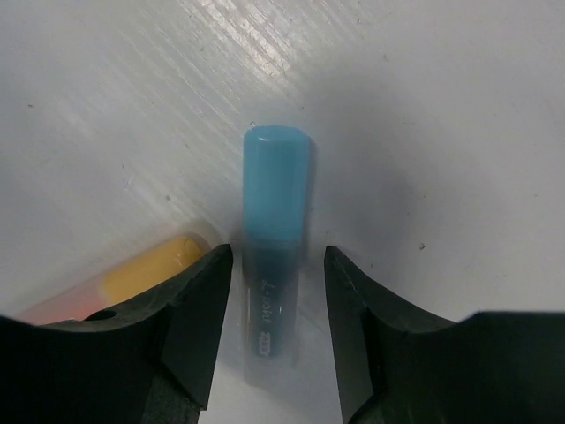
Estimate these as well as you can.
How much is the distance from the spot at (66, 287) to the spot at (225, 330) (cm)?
~7.7 cm
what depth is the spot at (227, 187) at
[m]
~0.143 m
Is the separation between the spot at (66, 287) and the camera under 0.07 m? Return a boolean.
False
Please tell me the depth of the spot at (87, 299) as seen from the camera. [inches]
~5.9 in
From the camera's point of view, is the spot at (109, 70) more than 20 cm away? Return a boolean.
False
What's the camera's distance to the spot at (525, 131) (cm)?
~13.1 cm
